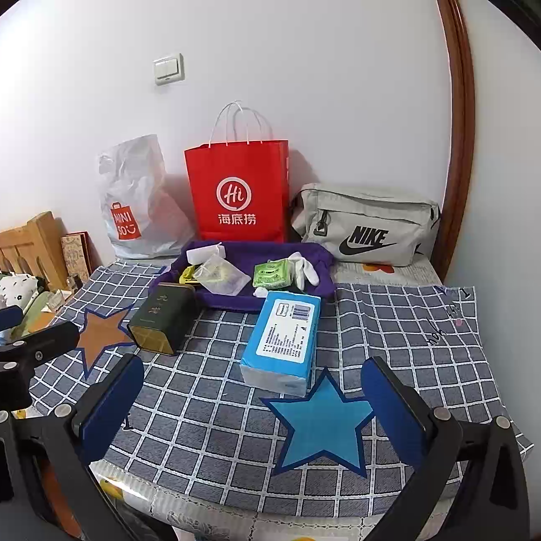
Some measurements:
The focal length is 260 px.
To grasp the blue tissue pack at 279,353, the gripper must open about 9.1 centimeters.
In this image, the depth of the blue tissue pack at 279,353 is roughly 32.5 centimeters.
In the real scene, the blue tissue pack at 279,353 and the purple towel at 244,256 are separated by 34.3 centimeters, point to point.
